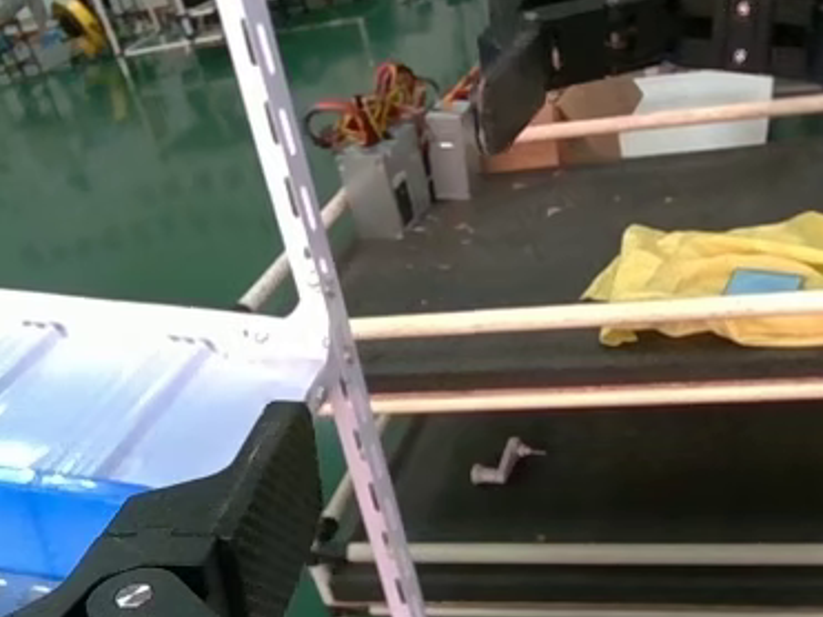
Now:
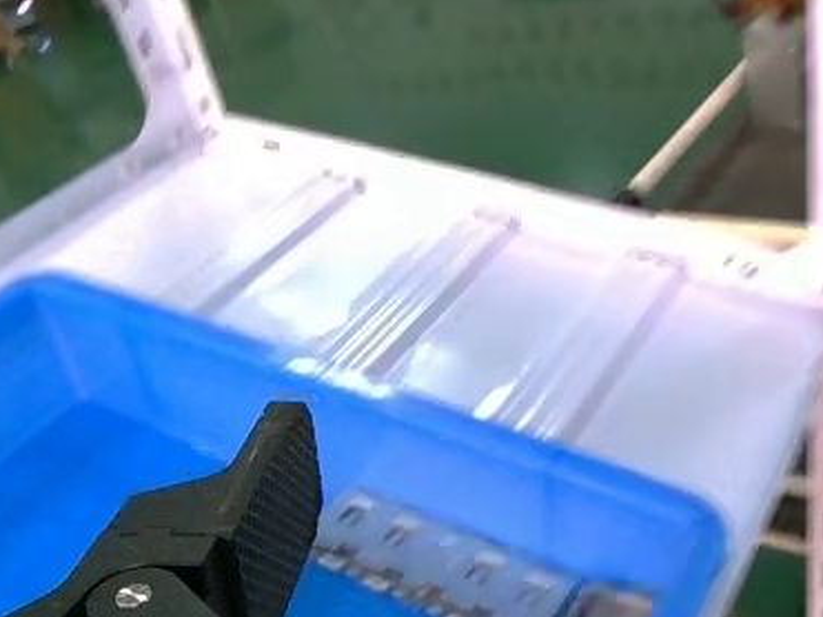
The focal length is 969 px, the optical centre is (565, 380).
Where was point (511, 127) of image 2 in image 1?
[175, 274]
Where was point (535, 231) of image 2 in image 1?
[79, 332]
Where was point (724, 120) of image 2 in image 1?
[335, 238]
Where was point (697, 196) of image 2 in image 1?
hidden
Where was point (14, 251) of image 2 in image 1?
out of view
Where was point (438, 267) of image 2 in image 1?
out of view
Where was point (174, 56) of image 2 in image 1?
out of view
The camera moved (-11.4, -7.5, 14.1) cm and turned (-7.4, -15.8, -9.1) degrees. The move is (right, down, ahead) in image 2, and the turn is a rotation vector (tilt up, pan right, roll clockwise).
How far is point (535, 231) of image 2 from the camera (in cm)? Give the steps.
In image 1: (79, 332)
Lens distortion: small
Without the rotation = (79, 332) rotated by (7.4, 15.8, 9.1) degrees = (395, 164)
Shift in x = 395 - 535 = -140 px
Pixels from centre = 395 - 565 = -170 px
Depth = (focal length * move right - pixels from centre * move ahead) / shift = (969 * (-11.4) - (-170) * 14.1) / (-140) = (-11046.6 - (-2397)) / (-140) = -8649.6 / (-140) = 61.8 cm
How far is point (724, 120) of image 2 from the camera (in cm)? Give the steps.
In image 1: (335, 238)
Lens distortion: small
Without the rotation = (335, 238) rotated by (7.4, 15.8, 9.1) degrees = (638, 98)
Shift in x = 638 - 724 = -86 px
Pixels from centre = 638 - 565 = 73 px
Depth = (focal length * move right - pixels from centre * move ahead) / shift = (969 * (-11.4) - 73 * 14.1) / (-86) = (-11046.6 - 1029.3) / (-86) = -12075.9 / (-86) = 140.4 cm
